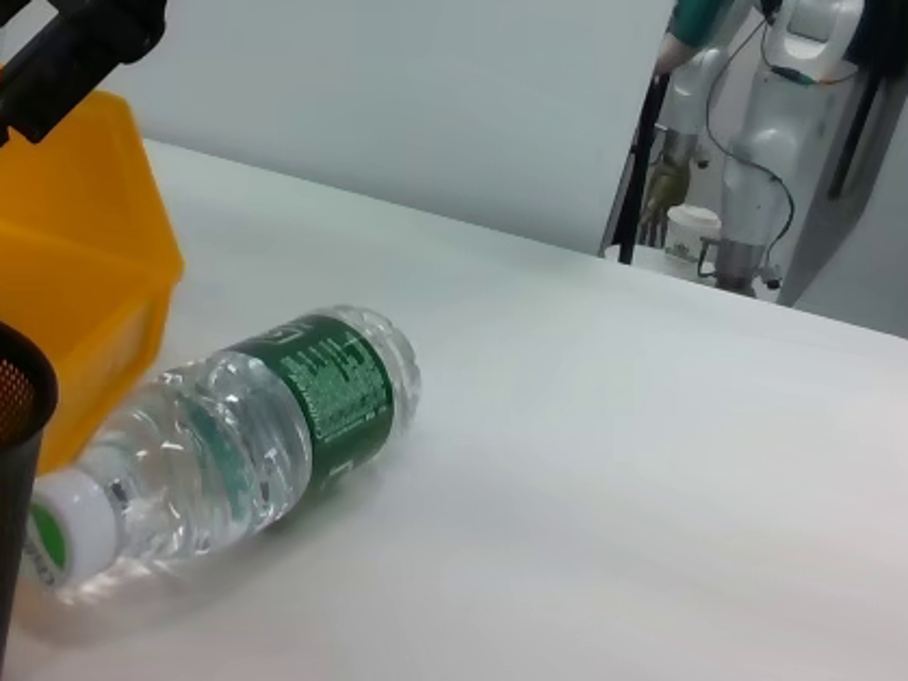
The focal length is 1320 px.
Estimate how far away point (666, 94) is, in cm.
210.3
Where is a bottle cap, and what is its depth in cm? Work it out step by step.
Location: (72, 519)
Edge pixels: (72, 469), (72, 584)
Size in the image = 584 − 469 = 115 px
Real size ≈ 3.2 cm
Depth = focal length × real size ÷ size in the image = 1320 × 3.2 ÷ 115 = 36.7 cm
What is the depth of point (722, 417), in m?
0.62
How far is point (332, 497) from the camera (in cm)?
48.6
